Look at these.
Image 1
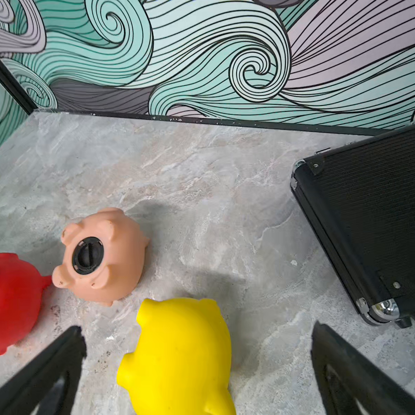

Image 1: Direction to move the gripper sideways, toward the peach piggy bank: left.
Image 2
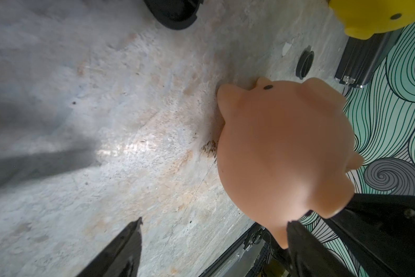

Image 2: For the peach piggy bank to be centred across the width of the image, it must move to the left.
